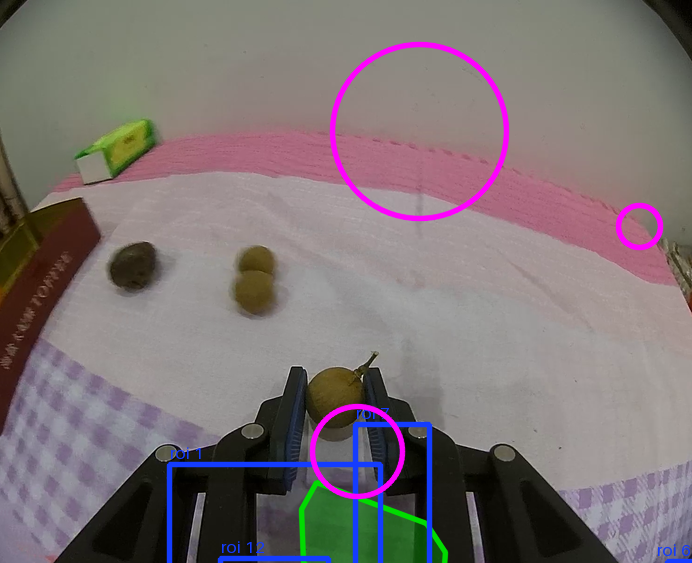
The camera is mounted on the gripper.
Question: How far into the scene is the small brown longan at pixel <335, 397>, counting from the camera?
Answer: ~101 mm

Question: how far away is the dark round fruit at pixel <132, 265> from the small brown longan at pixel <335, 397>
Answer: ~161 mm

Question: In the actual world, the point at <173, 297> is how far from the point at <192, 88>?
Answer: ~391 mm

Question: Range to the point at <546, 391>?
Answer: ~131 mm

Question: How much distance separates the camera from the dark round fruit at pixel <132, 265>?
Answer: ~156 mm

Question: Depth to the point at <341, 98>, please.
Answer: ~343 mm

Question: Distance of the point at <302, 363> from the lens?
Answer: ~143 mm

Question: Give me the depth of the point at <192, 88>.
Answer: ~339 mm

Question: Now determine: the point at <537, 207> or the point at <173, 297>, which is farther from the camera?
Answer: The point at <537, 207>

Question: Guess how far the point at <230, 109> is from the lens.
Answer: ~367 mm

